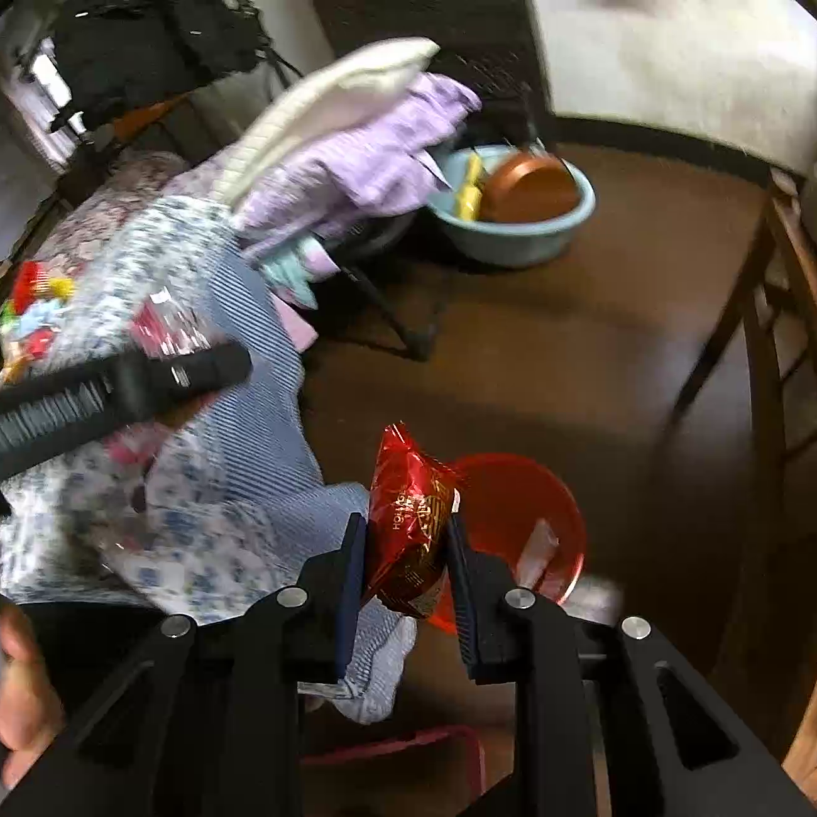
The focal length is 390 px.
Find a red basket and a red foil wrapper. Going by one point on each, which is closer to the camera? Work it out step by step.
Red basket: at (522, 522), depth ~ 50.6 cm
Red foil wrapper: at (409, 522), depth ~ 11.2 cm
Comparison: 11.2 < 50.6
Closer to the camera: red foil wrapper
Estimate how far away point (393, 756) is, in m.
0.45
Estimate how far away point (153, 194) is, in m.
1.11
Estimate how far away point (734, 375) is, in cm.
54.7
